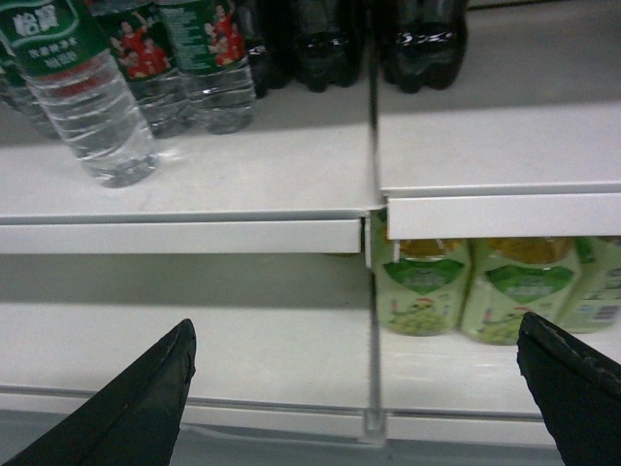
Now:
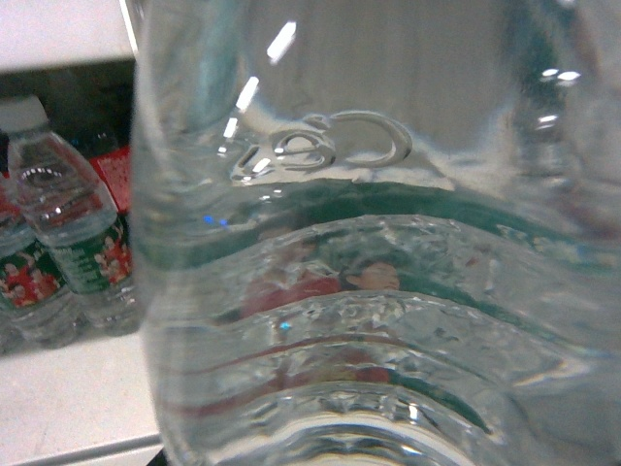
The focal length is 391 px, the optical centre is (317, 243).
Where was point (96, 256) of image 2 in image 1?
[206, 26]
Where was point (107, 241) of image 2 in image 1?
[218, 10]
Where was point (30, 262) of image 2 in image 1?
[144, 27]
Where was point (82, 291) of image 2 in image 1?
[190, 69]
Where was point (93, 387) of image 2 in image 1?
[194, 170]
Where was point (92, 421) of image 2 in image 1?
[191, 194]
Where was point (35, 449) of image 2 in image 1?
[140, 206]
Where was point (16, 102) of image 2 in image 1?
out of view
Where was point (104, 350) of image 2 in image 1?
[206, 144]
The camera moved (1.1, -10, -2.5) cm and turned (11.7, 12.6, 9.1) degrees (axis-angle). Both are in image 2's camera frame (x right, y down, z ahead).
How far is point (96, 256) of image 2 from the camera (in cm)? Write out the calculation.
Match in image 1: (206, 26)
Lens distortion: small
With the camera's turn undone = (206, 26) rotated by (-11.7, -12.6, -9.1) degrees = (91, 132)
Disparity in y = 132 − 256 = -124 px
Pixels from centre = 132 − 243 = -111 px
Depth = (focal length × move down − pixels from centre × move ahead) ÷ disparity = (391 × (-10) − (-111) × (-2.5)) ÷ (-124) = (-3910 − 277.5) ÷ (-124) = -4187.5 ÷ (-124) = 33.8 cm
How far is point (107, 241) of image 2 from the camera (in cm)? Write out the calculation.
Match in image 1: (218, 10)
Lens distortion: small
With the camera's turn undone = (218, 10) rotated by (-11.7, -12.6, -9.1) degrees = (103, 117)
Disparity in y = 117 − 241 = -124 px
Pixels from centre = 117 − 243 = -126 px
Depth = (focal length × move down − pixels from centre × move ahead) ÷ disparity = (391 × (-10) − (-126) × (-2.5)) ÷ (-124) = (-3910 − 315) ÷ (-124) = -4225 ÷ (-124) = 34.1 cm
